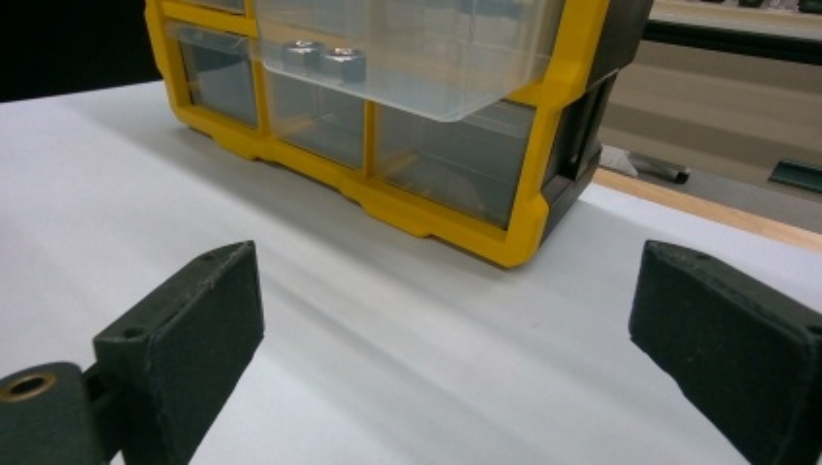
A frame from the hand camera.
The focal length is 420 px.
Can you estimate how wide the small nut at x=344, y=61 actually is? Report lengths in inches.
around 0.5 inches
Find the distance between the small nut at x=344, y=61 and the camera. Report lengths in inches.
around 7.1 inches
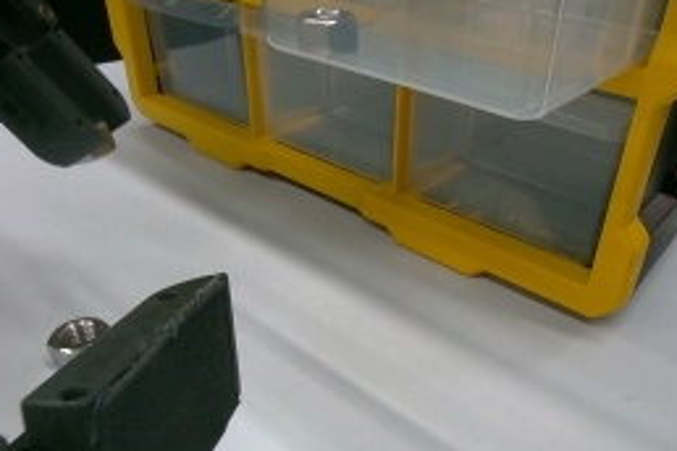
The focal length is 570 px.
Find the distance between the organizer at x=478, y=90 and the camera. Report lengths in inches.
around 6.5 inches
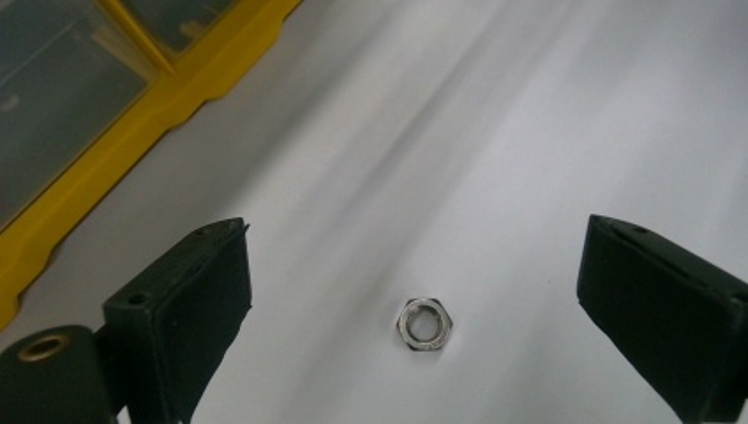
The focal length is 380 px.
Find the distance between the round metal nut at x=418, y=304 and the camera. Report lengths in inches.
around 6.4 inches
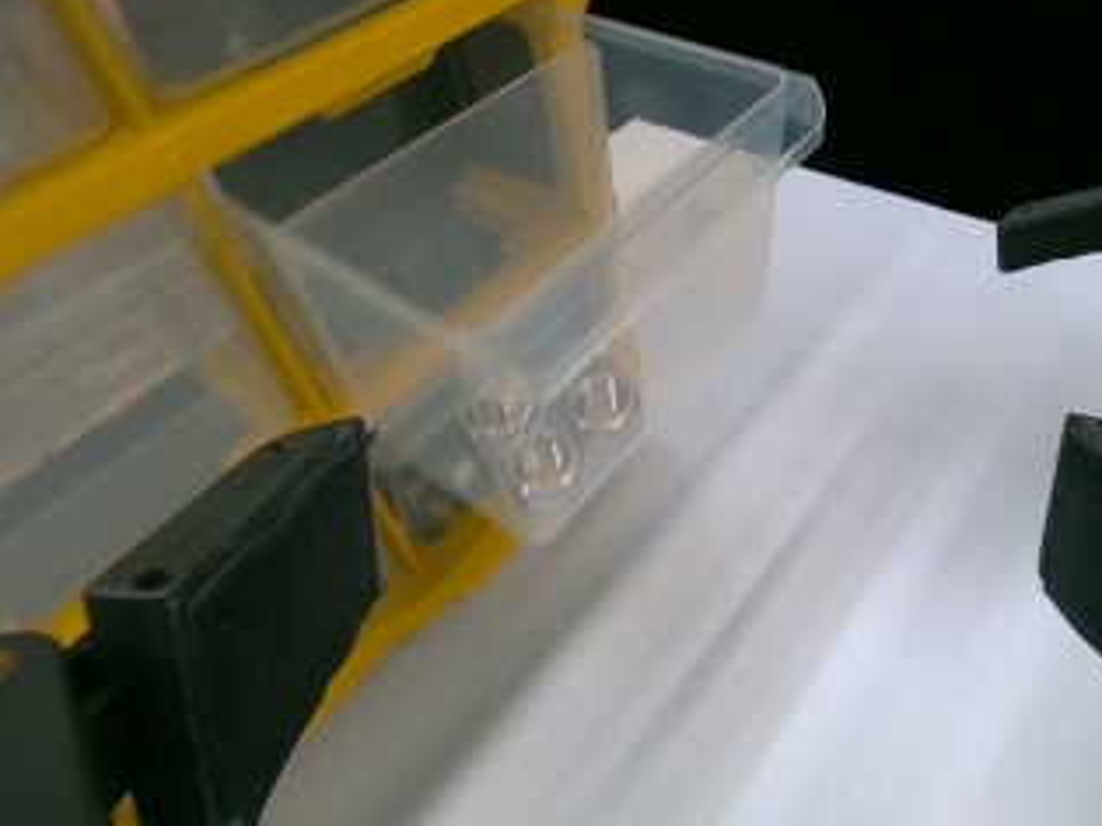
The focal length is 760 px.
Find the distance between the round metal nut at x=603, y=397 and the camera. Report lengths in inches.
around 8.0 inches
